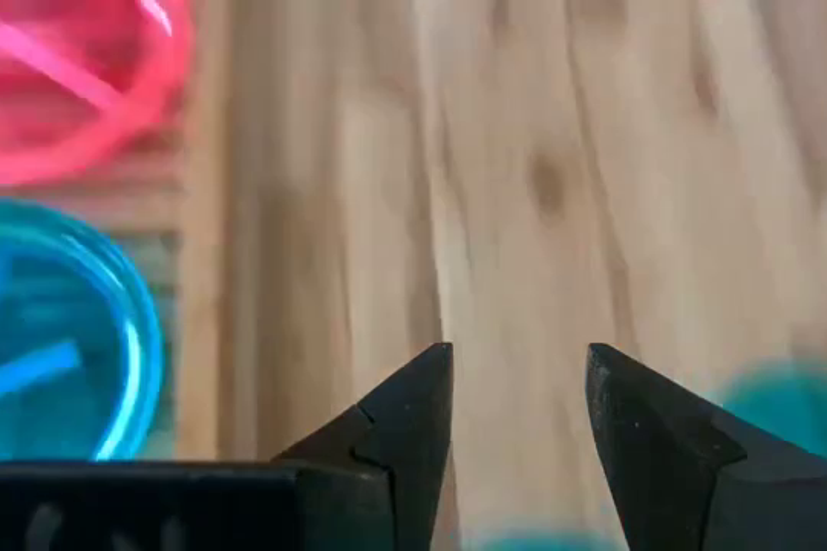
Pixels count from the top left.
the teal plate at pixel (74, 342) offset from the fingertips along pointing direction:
10.2cm
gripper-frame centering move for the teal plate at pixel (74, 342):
19.4cm left, 4.7cm down
